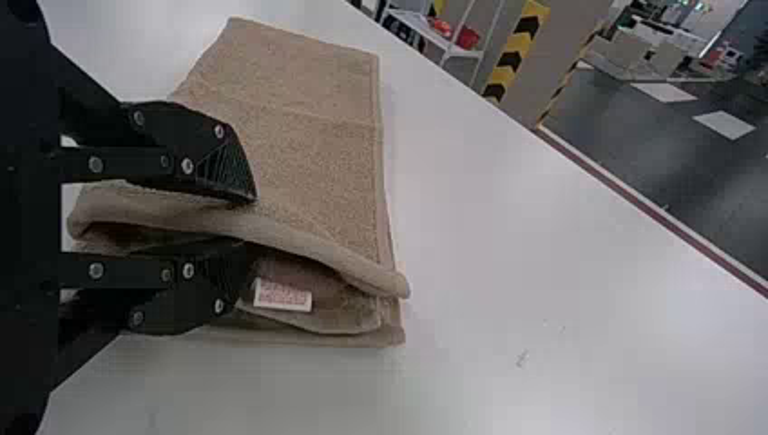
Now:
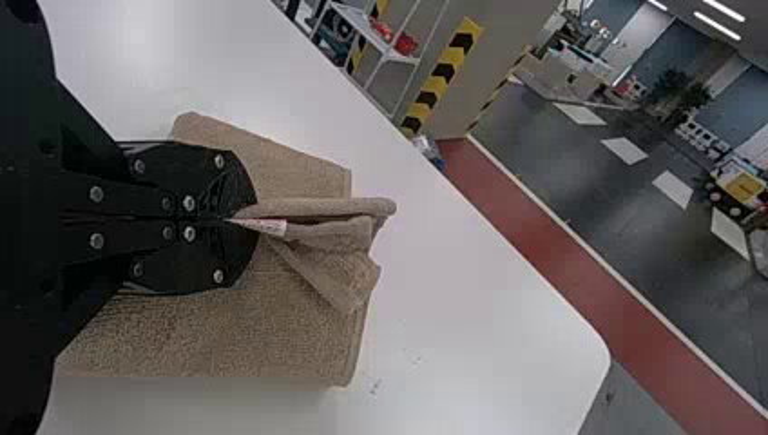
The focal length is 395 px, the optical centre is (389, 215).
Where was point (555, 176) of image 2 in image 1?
[643, 160]
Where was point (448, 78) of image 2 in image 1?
[515, 67]
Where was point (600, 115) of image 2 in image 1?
[688, 90]
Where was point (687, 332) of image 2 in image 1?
out of view
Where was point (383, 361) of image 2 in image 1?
[523, 331]
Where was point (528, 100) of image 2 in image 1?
[601, 84]
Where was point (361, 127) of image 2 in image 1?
[448, 98]
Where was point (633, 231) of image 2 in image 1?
[748, 213]
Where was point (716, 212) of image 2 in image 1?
out of view
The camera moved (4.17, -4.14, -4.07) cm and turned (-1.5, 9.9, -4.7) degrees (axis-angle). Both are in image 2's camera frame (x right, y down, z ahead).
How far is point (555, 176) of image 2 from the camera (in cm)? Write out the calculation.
Match in image 1: (643, 160)
Lens distortion: small
Without the rotation = (643, 160) rotated by (1.5, -9.9, 4.7) degrees = (560, 171)
Shift in x = 560 - 555 = 5 px, too small to triangulate
Depth: about 367.3 cm
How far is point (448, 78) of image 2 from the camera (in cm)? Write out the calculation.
Match in image 1: (515, 67)
Lens distortion: small
Without the rotation = (515, 67) rotated by (1.5, -9.9, 4.7) degrees = (456, 69)
Shift in y = 69 - 78 = -9 px, too small to triangulate
Depth: about 231.3 cm
